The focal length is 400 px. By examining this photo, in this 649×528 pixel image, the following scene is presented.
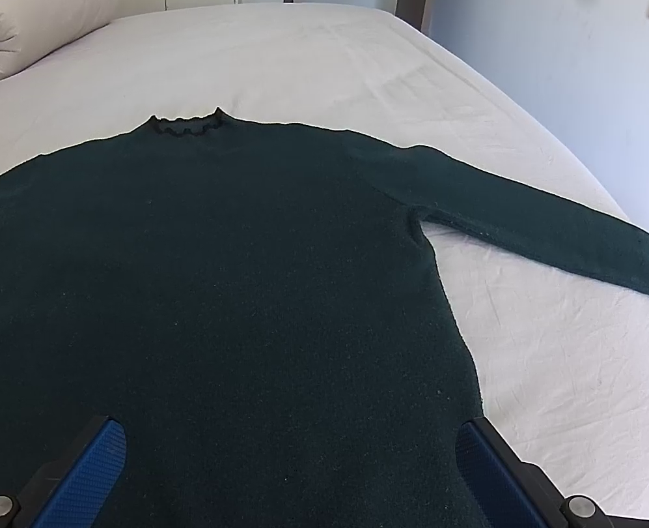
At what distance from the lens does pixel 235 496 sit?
22.1 centimetres

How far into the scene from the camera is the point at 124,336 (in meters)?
0.292

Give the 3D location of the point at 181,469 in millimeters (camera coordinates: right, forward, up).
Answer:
(-93, 228, -133)

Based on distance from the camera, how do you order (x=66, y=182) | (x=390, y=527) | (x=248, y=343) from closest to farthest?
(x=390, y=527)
(x=248, y=343)
(x=66, y=182)

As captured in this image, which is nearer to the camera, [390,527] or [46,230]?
[390,527]

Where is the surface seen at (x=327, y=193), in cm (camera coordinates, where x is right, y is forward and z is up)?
(0.4, 44.9, 7.8)

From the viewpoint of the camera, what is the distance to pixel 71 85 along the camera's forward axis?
737 millimetres

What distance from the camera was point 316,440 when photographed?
0.840 ft

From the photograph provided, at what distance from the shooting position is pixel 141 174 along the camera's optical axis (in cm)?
45.7

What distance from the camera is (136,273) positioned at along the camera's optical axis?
1.109ft

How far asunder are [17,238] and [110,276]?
15.6 centimetres

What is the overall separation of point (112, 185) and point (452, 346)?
0.416 meters

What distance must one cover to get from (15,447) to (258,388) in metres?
0.195

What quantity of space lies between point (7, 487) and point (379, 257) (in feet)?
1.227

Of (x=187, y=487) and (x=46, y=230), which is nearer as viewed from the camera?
(x=187, y=487)

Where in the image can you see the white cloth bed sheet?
[582, 355]

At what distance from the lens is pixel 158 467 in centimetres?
22.6

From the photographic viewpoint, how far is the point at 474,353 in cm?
32.3
